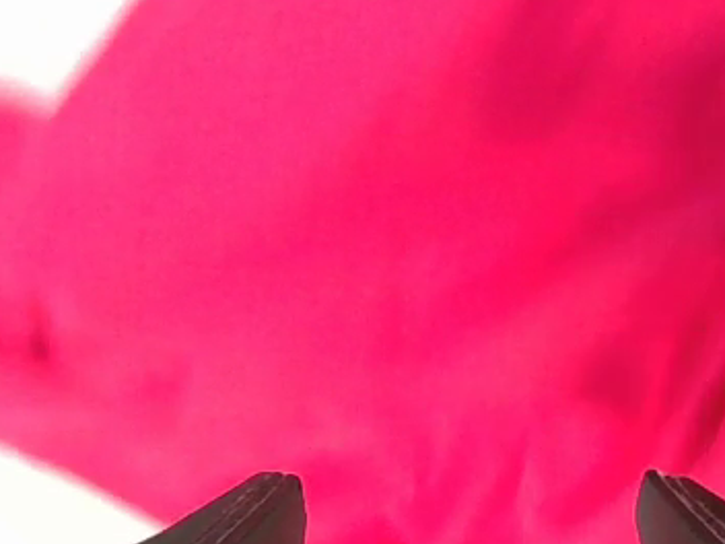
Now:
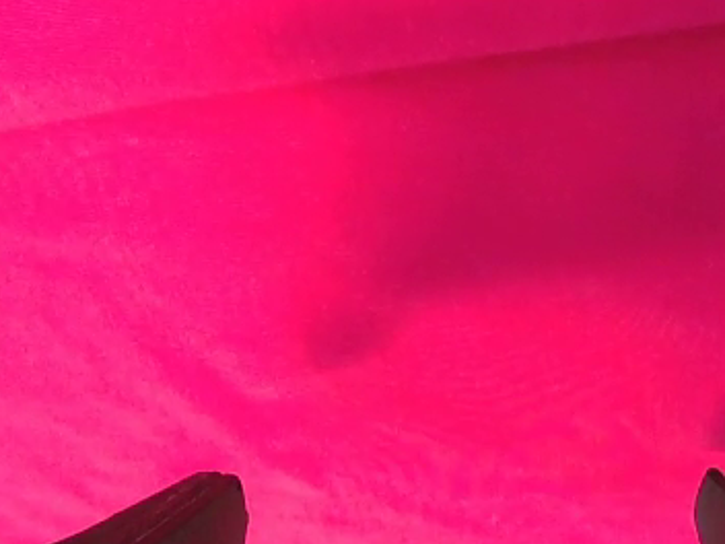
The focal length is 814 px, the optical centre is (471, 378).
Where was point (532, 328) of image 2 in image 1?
[582, 243]
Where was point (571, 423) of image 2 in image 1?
[602, 324]
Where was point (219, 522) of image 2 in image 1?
on the gripper
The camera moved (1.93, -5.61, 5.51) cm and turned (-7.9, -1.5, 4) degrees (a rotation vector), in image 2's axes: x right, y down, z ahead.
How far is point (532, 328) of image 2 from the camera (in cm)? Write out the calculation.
Same point in image 1: (582, 243)
Lens distortion: small
Without the rotation = (582, 243) rotated by (7.9, 1.5, -4) degrees = (594, 115)
Parallax in y = 115 - 328 = -213 px
Pixels from centre = 115 - 378 = -263 px
Depth = (focal length * move down - pixels from centre * move ahead) / parallax = (814 * (-5.61) - (-263) * 5.51) / (-213) = (-4566.54 - (-1449.13)) / (-213) = -3117.41 / (-213) = 14.6 cm
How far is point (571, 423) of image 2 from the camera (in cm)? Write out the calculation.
Same point in image 1: (602, 324)
Lens distortion: small
Without the rotation = (602, 324) rotated by (7.9, 1.5, -4) degrees = (619, 199)
Parallax in y = 199 - 423 = -224 px
Pixels from centre = 199 - 378 = -179 px
Depth = (focal length * move down - pixels from centre * move ahead) / parallax = (814 * (-5.61) - (-179) * 5.51) / (-224) = (-4566.54 - (-986.29)) / (-224) = -3580.25 / (-224) = 16.0 cm
